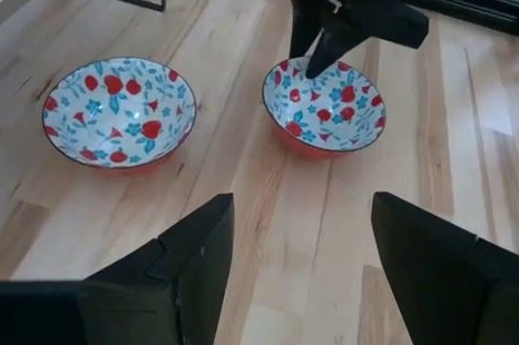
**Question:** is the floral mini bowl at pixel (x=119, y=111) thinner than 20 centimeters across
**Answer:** Yes.

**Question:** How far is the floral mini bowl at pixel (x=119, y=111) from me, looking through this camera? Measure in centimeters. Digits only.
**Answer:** 34.4

